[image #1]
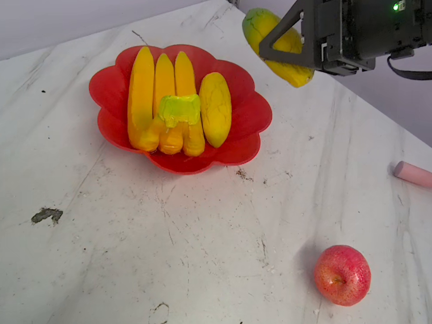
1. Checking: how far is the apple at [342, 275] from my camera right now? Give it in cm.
31.2 cm
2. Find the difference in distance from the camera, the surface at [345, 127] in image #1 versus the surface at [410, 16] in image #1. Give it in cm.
30.2 cm
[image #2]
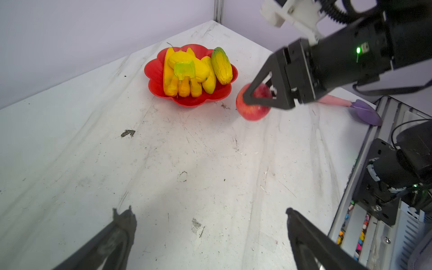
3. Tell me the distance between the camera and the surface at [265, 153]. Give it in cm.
35.6 cm
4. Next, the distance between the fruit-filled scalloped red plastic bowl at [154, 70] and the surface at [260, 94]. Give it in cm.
32.0 cm
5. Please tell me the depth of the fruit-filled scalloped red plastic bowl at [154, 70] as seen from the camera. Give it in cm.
42.4 cm
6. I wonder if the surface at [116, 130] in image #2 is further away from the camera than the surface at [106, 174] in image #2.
yep
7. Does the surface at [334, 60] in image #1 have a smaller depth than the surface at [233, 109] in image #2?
yep
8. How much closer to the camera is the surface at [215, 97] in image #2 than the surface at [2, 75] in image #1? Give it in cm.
7.9 cm
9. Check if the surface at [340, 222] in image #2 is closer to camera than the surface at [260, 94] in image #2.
nope
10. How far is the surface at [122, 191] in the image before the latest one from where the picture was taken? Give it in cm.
38.6 cm
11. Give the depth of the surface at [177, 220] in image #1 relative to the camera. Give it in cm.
37.6 cm
